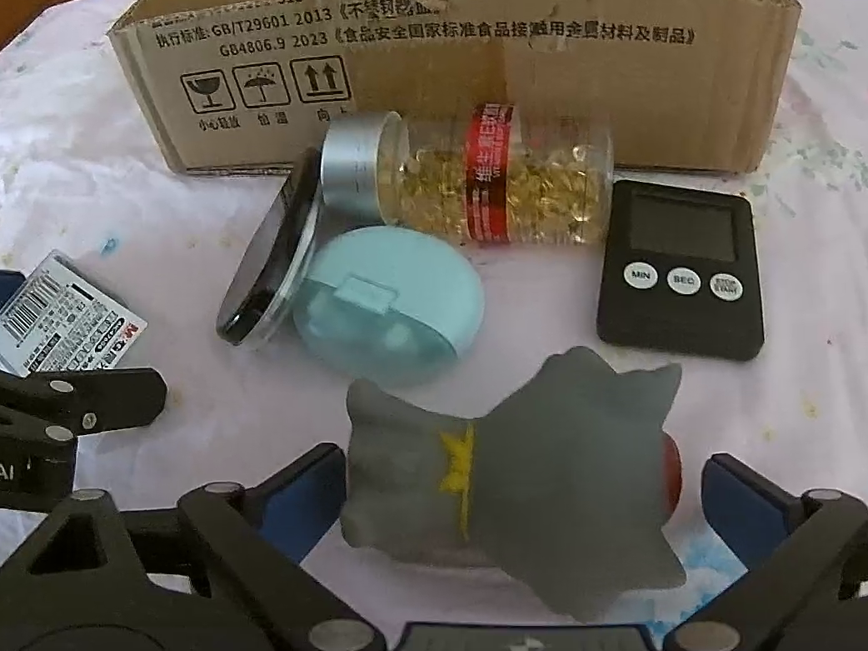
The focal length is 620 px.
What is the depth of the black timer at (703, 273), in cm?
20.3
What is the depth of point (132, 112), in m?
0.268
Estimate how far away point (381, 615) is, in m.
0.138
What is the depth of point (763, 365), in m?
0.181
